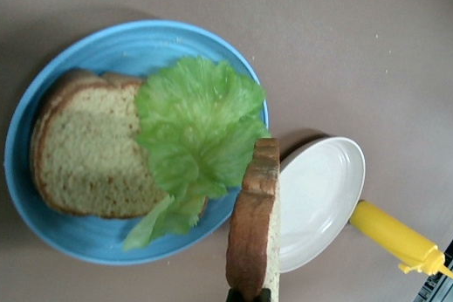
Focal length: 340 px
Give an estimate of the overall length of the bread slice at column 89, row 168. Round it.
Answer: 0.11 m.
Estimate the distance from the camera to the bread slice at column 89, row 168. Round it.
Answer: 0.23 m.
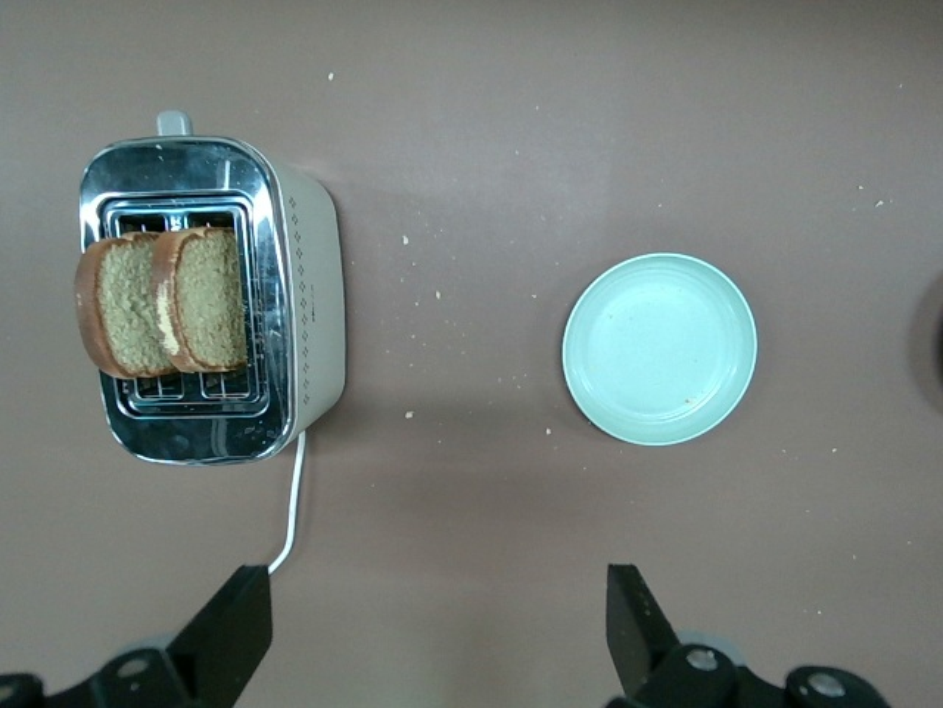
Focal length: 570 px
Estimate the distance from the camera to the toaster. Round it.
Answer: 0.41 m.
